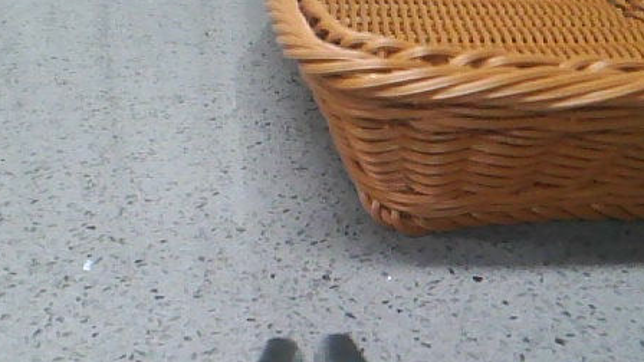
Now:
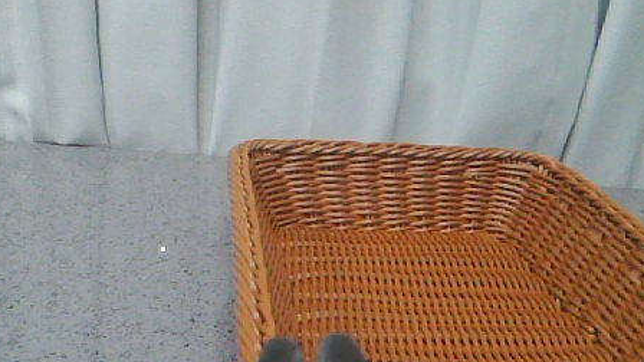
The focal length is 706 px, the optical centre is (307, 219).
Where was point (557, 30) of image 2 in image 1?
out of view
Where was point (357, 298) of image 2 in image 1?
[391, 8]
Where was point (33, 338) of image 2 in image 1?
[31, 47]
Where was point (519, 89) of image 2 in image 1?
out of view
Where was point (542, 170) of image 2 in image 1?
out of view
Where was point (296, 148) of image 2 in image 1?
out of view
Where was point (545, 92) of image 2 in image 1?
out of view
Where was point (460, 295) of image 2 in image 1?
[509, 7]
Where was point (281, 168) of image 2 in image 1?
out of view
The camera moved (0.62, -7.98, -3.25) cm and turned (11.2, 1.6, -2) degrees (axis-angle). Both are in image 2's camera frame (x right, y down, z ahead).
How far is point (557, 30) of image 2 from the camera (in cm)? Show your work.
In image 1: out of view, so can't triangulate
Depth by eye ≈ 60.0 cm
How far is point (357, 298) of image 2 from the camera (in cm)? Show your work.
In image 1: (391, 8)
Lens distortion: small
Corrected for the turn = (391, 8) rotated by (-11.2, -1.6, 2) degrees = (373, 155)
Disparity in y = 155 − 298 = -143 px
Pixels from centre = 155 − 219 = -64 px
Depth = (focal length × move down − pixels from centre × move ahead) / disparity = (706 × (-7.98) − (-64) × (-3.25)) / (-143) = (-5633.88 − 208) / (-143) = -5841.88 / (-143) = 40.9 cm
